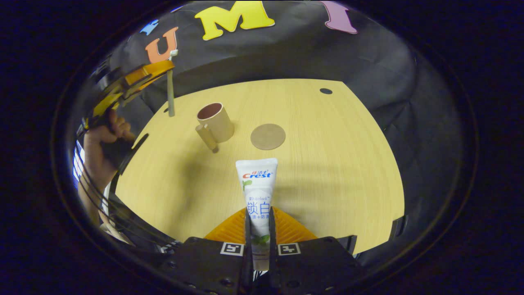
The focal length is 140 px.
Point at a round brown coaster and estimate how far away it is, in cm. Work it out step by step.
Pixel: (268, 134)
Endpoints: (250, 136), (285, 136)
Size in pixels = 285 - 250 = 35 px
Physical size ~ 9.4 cm
Distance = focal length * physical size / size in pixels = 140 * 9.4 / 35 = 37.6 cm
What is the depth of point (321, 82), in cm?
47.9
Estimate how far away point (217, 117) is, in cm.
30.1
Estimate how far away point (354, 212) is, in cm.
21.0
